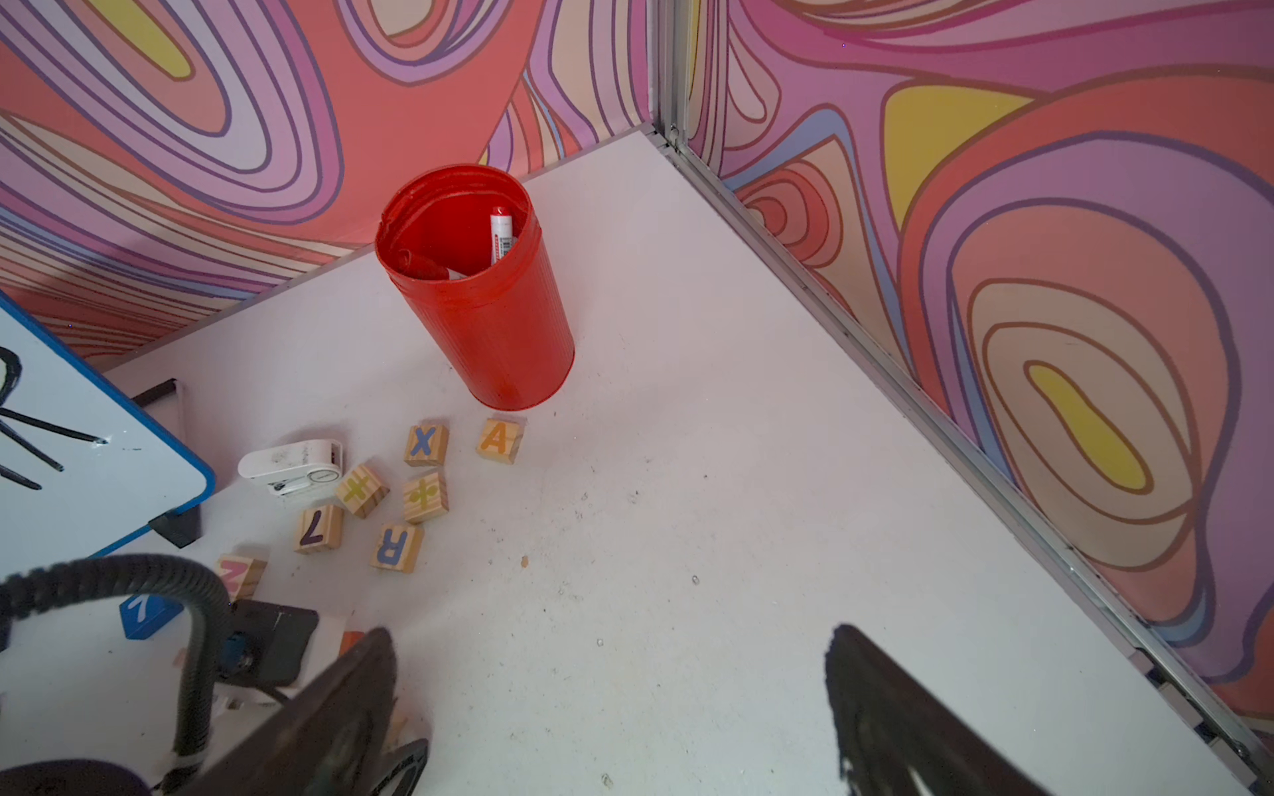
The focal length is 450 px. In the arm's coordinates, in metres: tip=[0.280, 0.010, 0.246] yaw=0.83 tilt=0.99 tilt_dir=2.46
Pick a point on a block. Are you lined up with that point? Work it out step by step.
Block: pixel (400, 540)
Going straight down, the gripper lands at: (650, 668)
Gap right in the picture ≈ -0.190 m
Gap up in the picture ≈ 0.080 m
Picture right, in the arm's axes = (cos(yaw), sin(yaw)) = (cos(0.83), sin(0.83)) = (0.675, 0.738)
Picture up, in the arm's axes = (-sin(yaw), cos(yaw)) = (-0.738, 0.675)
Move = gap right * picture right + gap up * picture up = -0.190 * (0.675, 0.738) + 0.080 * (-0.738, 0.675) = (-0.187, -0.086) m
New position = tip + move = (0.280, 0.010) + (-0.187, -0.086) = (0.093, -0.076) m
Length of the move = sqrt((-0.187)^2 + (-0.086)^2) = 0.206 m
Lined up (within 0.02 m)? 0.206 >= 0.02, so no
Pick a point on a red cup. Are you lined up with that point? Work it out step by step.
Red cup: pixel (493, 316)
Going straight down, the gripper lands at: (650, 668)
Gap right in the picture ≈ -0.096 m
Gap up in the picture ≈ 0.191 m
Picture right, in the arm's axes = (cos(yaw), sin(yaw)) = (cos(0.83), sin(0.83)) = (0.675, 0.738)
Picture up, in the arm's axes = (-sin(yaw), cos(yaw)) = (-0.738, 0.675)
Move = gap right * picture right + gap up * picture up = -0.096 * (0.675, 0.738) + 0.191 * (-0.738, 0.675) = (-0.206, 0.058) m
New position = tip + move = (0.280, 0.010) + (-0.206, 0.058) = (0.074, 0.068) m
Length of the move = sqrt((-0.206)^2 + 0.058^2) = 0.214 m
Lined up (within 0.02 m)? 0.214 >= 0.02, so no
